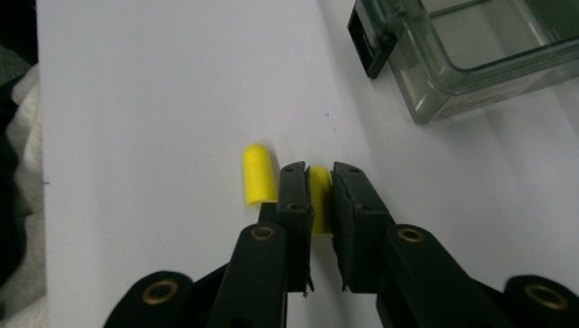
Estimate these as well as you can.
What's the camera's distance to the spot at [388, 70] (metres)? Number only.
0.13
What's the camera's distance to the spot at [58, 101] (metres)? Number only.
0.15
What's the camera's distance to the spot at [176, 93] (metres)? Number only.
0.14
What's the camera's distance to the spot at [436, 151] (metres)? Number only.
0.12
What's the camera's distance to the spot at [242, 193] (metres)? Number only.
0.12
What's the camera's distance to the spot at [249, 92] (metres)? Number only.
0.13
